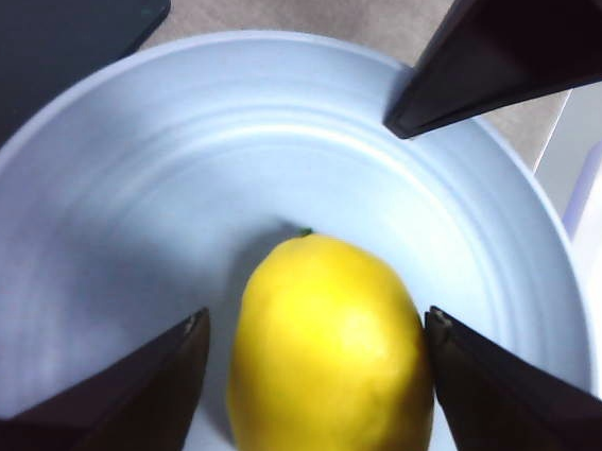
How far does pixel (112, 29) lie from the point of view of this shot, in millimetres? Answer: 281
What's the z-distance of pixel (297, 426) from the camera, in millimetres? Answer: 115
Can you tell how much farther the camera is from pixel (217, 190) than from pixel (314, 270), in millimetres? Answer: 79
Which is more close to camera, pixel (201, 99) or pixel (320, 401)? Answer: pixel (320, 401)
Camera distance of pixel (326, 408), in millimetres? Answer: 113
